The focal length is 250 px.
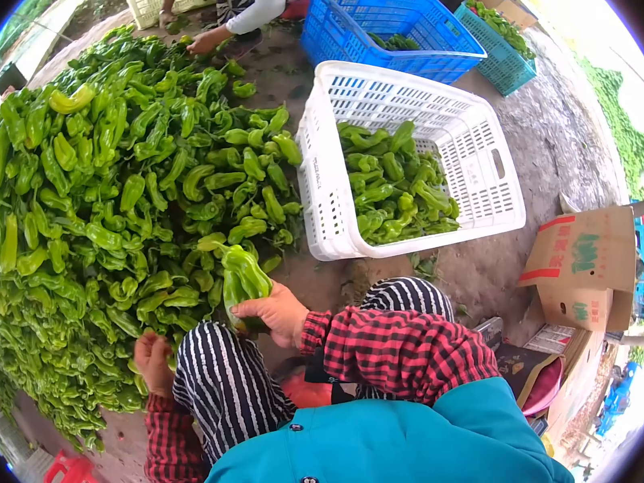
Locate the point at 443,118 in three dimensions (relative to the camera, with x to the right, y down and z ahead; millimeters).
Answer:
(411, -412, 687)

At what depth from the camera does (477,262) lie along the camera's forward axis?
2.799 feet

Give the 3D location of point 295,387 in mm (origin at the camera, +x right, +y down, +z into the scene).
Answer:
(-66, 389, 574)

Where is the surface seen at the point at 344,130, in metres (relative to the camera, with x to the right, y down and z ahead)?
(0.070, -0.335, 0.691)

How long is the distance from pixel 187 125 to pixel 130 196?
22.3 centimetres

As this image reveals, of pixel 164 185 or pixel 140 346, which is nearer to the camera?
pixel 140 346

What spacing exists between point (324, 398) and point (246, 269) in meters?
0.41

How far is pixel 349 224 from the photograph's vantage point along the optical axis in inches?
15.58

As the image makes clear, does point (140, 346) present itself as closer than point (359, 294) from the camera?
Yes

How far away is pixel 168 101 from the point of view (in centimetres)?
50.8

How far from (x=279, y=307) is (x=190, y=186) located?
47.3 cm

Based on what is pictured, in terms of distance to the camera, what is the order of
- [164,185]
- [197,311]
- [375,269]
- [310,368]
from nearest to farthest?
[310,368] → [164,185] → [197,311] → [375,269]

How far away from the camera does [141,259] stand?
53.6cm

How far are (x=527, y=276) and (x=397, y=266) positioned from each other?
778 mm

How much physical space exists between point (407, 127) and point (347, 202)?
0.44 m

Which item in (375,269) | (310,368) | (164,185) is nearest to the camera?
(310,368)

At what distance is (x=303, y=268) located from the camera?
0.71 metres

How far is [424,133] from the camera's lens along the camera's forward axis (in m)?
0.80

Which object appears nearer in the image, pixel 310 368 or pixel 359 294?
pixel 310 368

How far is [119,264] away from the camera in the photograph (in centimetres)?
48.1

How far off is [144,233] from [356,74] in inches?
25.09

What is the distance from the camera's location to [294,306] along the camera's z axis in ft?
0.98

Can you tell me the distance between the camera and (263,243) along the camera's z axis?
0.67 m
